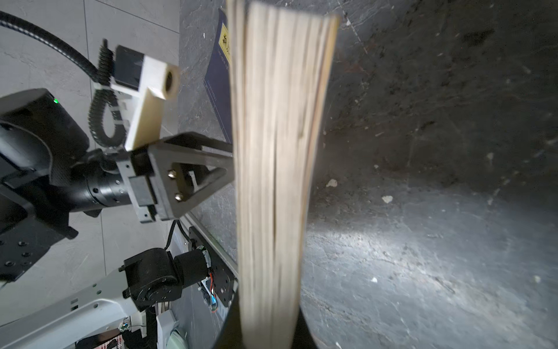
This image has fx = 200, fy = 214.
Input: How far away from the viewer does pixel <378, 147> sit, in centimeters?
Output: 17.0 centimetres
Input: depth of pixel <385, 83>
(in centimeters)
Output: 16.2 centimetres
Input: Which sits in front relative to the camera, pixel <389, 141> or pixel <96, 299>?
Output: pixel <389, 141>
